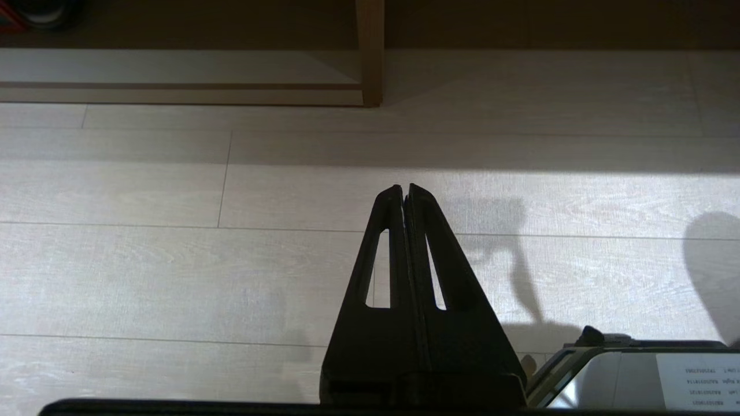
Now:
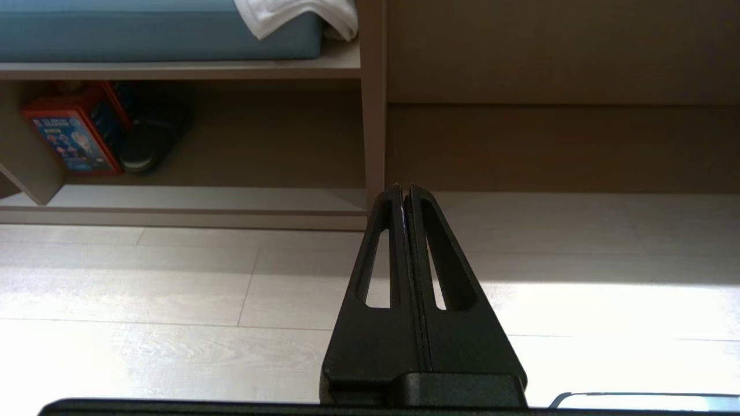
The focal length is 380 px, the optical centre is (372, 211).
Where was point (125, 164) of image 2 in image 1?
[29, 18]
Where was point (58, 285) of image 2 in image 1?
[0, 180]
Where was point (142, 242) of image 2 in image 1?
[88, 125]
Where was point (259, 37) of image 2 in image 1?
out of view
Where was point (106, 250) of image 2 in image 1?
[47, 136]
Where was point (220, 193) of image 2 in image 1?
[170, 59]
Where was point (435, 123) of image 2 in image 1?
out of view
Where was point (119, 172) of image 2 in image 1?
[26, 29]
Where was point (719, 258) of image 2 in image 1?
out of view
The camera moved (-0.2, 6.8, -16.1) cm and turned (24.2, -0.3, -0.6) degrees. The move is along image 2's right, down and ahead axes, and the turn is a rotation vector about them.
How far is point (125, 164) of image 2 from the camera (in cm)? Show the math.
Same point in image 1: (29, 18)
Lens distortion: small
With the camera's turn undone = (29, 18) rotated by (-24.2, 0.3, 0.6) degrees = (71, 190)
Parallax in x = 71 − 125 = -54 px
Pixels from centre = 71 − 372 = -301 px
Depth = (focal length × move right − pixels from centre × move ahead) ÷ parallax = (380 × (-0.2) − (-301) × (-16.1)) ÷ (-54) = (-76 − 4846.1) ÷ (-54) = -4922.1 ÷ (-54) = 91.2 cm
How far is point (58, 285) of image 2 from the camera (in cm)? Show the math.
Same point in image 1: (0, 180)
Lens distortion: small
With the camera's turn undone = (0, 180) rotated by (-24.2, 0.3, 0.6) degrees = (-17, 341)
Parallax in x = -17 − 58 = -75 px
Pixels from centre = -17 − 372 = -389 px
Depth = (focal length × move right − pixels from centre × move ahead) ÷ parallax = (380 × (-0.2) − (-389) × (-16.1)) ÷ (-75) = (-76 − 6262.9) ÷ (-75) = -6338.9 ÷ (-75) = 84.5 cm
